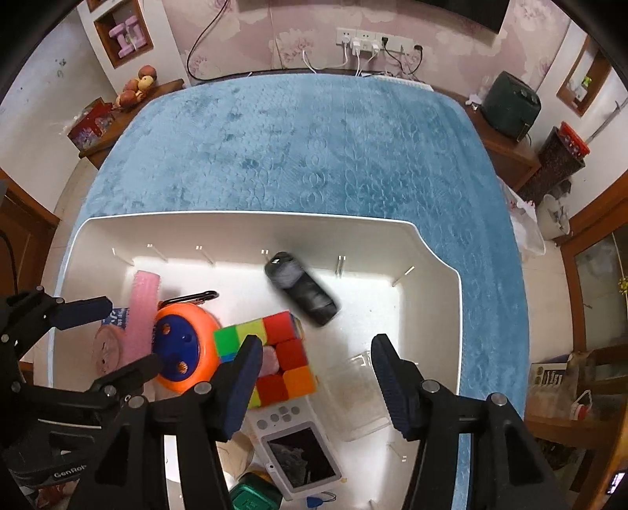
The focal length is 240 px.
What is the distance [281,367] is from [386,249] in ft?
0.338

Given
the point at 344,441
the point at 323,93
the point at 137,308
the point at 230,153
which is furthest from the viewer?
the point at 323,93

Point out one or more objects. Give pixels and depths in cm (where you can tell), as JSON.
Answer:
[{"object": "clear box", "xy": [357, 396]}, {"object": "blue blanket", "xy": [314, 149], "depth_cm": 25.8}, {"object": "black cylinder", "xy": [300, 288], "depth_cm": 17.5}, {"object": "bin", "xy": [439, 283], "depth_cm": 14.1}, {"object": "colourful puzzle cube", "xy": [283, 353], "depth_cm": 14.1}]

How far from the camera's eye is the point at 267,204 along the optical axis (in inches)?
9.26

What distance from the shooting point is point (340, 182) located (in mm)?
242

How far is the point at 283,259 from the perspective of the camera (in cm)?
18.0

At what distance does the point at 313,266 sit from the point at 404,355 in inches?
4.16

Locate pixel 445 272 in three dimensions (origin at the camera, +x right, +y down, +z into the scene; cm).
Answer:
(7.8, -0.3, 13.4)

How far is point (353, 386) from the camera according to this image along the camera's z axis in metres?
0.182

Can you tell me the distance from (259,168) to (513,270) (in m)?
0.317

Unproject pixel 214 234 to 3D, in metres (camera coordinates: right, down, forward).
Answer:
(-0.074, -0.031, 0.160)

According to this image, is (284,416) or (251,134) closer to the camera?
(284,416)

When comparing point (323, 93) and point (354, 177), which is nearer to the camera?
point (354, 177)

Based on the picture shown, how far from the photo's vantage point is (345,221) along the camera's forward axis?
0.438 ft

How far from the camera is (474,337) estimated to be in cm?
19.2

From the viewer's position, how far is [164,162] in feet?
0.859

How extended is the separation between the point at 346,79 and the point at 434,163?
23.3 cm

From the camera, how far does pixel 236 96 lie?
0.997 ft
